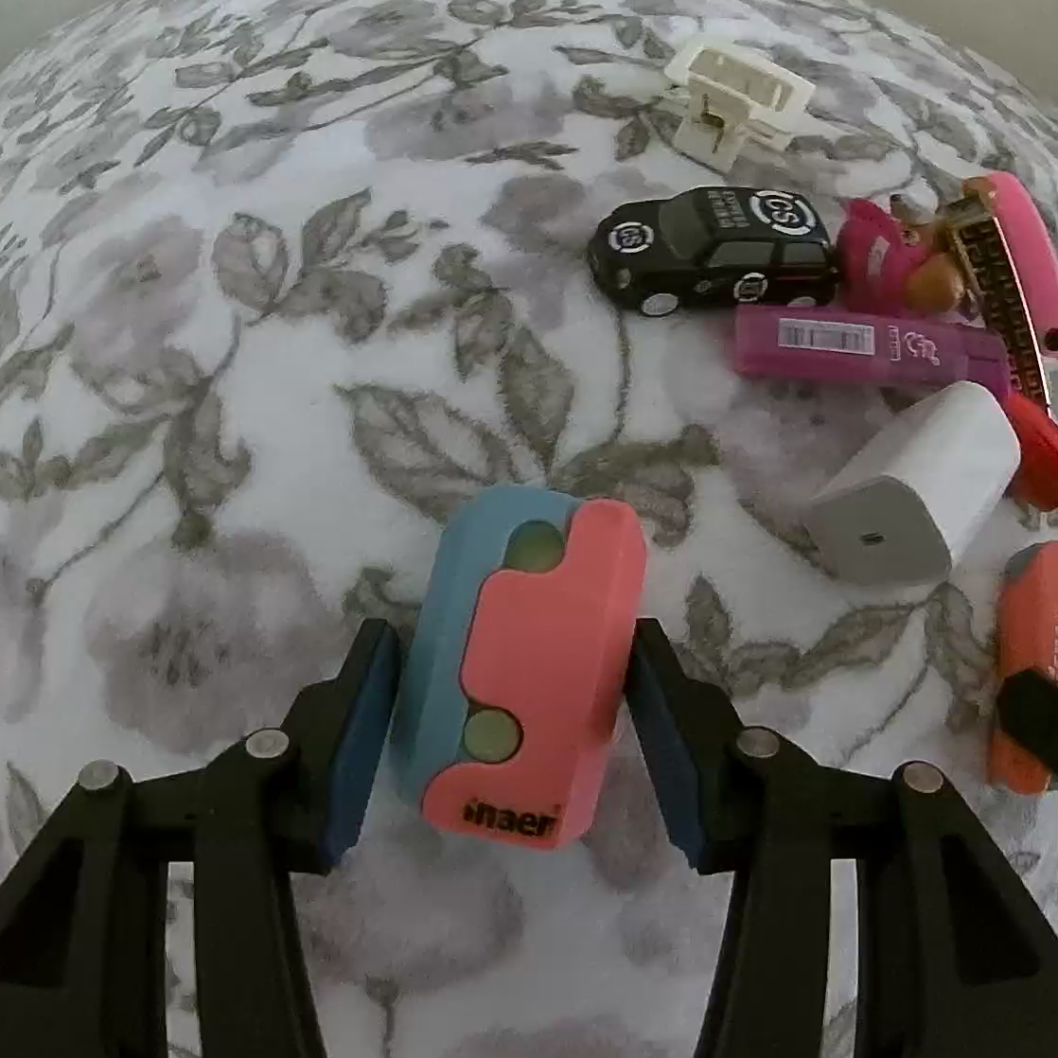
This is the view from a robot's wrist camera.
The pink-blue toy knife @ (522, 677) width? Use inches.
Roughly 1.7 inches.

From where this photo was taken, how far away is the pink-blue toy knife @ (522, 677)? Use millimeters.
Estimated at 101 millimeters.

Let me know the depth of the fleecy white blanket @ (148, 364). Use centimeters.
The fleecy white blanket @ (148, 364) sits about 15.4 centimeters away.

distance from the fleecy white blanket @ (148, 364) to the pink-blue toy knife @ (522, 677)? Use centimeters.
14.5 centimeters or so.

